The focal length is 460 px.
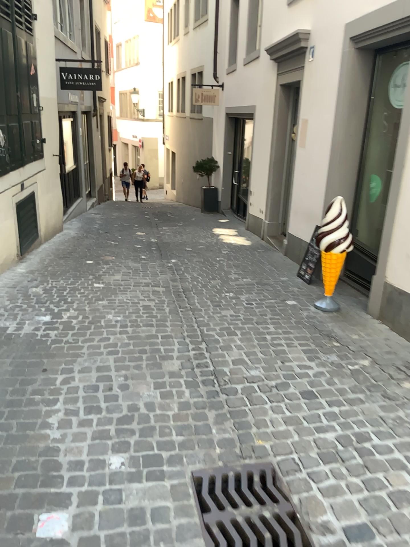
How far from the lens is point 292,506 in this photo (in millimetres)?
1805

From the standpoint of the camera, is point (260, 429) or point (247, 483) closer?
point (247, 483)

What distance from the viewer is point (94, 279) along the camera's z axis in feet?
15.2

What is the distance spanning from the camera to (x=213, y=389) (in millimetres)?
2574

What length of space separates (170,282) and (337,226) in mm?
1777

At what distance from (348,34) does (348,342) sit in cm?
277

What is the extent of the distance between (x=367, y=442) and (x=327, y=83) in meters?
3.76

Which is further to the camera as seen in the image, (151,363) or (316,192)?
(316,192)

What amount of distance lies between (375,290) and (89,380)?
234 centimetres

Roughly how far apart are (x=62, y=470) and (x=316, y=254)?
352 cm

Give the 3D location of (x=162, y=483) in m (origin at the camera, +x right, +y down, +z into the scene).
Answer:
(-0.18, 0.88, 1.89)

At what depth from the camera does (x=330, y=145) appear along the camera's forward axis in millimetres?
4469

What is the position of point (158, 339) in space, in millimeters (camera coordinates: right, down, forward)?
(-335, 474, 3184)

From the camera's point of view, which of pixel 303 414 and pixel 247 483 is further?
pixel 303 414

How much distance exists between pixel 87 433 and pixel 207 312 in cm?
177

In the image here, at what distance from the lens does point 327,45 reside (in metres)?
4.65

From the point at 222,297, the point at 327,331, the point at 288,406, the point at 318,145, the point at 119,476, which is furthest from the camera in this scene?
the point at 318,145

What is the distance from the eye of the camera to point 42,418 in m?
2.26

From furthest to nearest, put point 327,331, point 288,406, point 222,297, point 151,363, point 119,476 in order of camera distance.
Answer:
point 222,297
point 327,331
point 151,363
point 288,406
point 119,476

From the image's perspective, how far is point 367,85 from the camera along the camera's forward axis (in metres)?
4.39

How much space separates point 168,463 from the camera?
6.57ft

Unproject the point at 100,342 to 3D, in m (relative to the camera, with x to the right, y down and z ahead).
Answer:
(-0.72, 0.48, 3.12)

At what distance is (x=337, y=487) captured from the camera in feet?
6.15
